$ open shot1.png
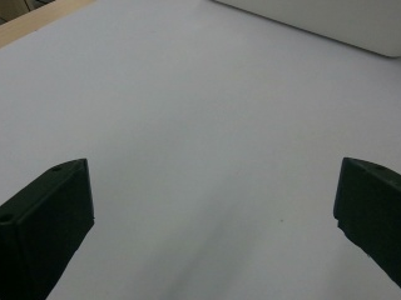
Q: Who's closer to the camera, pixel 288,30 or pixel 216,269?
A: pixel 216,269
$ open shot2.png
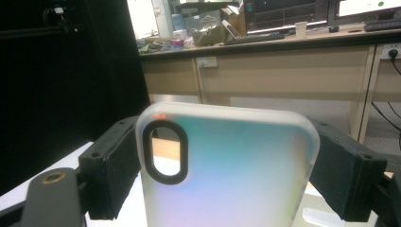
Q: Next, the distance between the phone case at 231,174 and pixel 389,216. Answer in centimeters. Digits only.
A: 5.2
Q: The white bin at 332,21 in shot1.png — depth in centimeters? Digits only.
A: 30.2
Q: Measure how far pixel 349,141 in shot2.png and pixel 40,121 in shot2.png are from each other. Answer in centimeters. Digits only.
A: 140.4
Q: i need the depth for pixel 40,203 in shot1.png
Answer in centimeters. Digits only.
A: 6.6
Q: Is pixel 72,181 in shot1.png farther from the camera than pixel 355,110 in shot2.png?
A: no
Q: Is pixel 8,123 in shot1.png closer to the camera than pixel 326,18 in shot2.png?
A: yes
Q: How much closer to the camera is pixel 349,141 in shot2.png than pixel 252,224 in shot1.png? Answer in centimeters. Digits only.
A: 10.7
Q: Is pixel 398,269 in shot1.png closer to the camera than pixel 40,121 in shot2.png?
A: yes
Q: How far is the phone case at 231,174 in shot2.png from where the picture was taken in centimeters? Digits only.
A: 8.5
